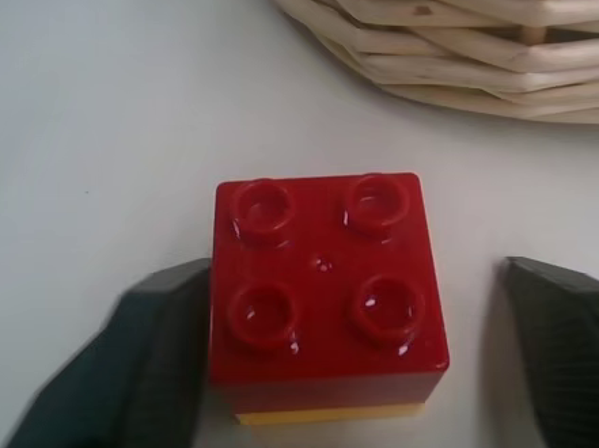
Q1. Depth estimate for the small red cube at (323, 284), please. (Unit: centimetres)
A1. It's about 7.8 cm away.

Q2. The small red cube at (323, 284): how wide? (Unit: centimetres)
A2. Close to 3.3 cm.

